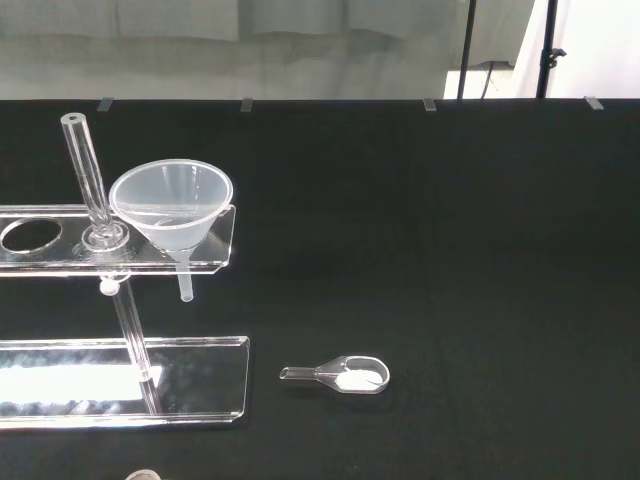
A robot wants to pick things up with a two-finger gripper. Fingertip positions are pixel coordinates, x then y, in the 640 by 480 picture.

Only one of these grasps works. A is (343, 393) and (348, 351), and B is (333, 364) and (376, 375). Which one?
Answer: A

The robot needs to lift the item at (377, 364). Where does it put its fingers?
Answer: [[350, 389], [357, 353]]

